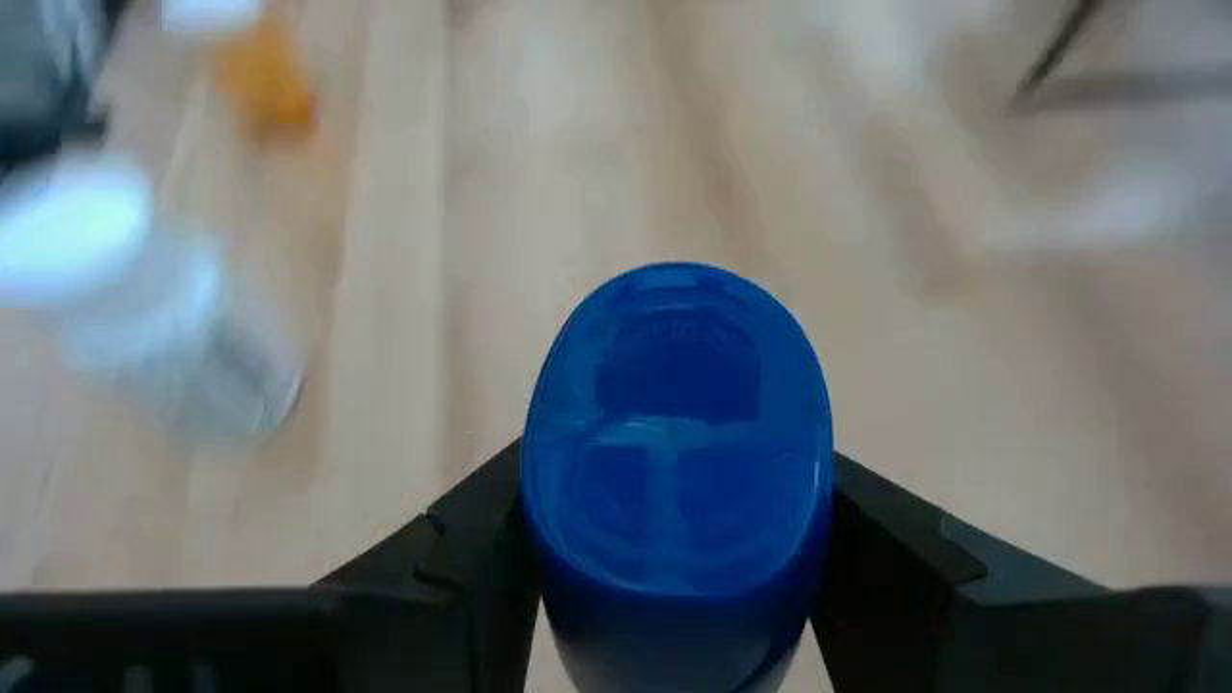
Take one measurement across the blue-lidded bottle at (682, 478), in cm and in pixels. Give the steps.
Real size ≈ 3.8 cm
Opposite edges: (522, 478), (830, 478)
Size in pixels = 830 - 522 = 308 px
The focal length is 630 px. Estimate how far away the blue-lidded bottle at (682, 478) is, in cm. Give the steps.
Distance = focal length * real size / size in pixels = 630 * 3.8 / 308 = 7.8 cm
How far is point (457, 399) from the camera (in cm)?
24.1
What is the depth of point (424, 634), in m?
0.051
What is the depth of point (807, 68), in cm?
34.3
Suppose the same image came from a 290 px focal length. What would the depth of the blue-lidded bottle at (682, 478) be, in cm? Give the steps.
Distance = focal length * real size / size in pixels = 290 * 3.8 / 308 = 3.6 cm
